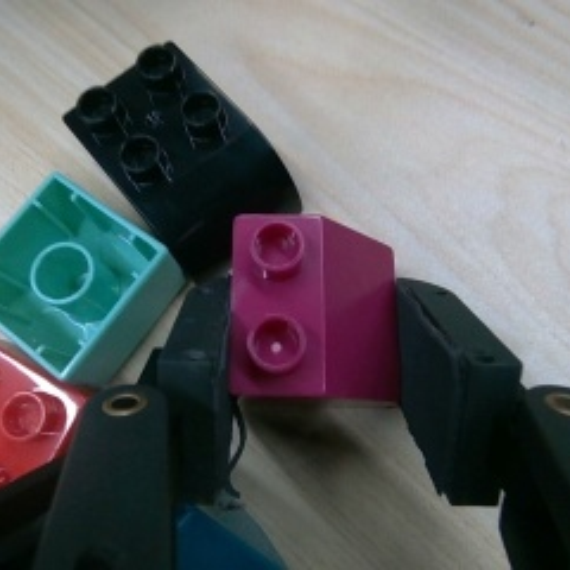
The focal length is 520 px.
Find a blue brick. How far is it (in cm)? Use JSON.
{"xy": [214, 540], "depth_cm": 6.8}
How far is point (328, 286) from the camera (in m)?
0.081
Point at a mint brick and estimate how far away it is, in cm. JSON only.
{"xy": [67, 279], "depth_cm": 10.9}
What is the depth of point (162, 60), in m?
0.117
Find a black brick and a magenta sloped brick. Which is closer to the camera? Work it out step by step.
Black brick: pixel (179, 148), depth ≈ 11.2 cm
Magenta sloped brick: pixel (309, 309), depth ≈ 8.0 cm
Comparison: 8.0 < 11.2
Closer to the camera: magenta sloped brick
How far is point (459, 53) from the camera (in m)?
0.138
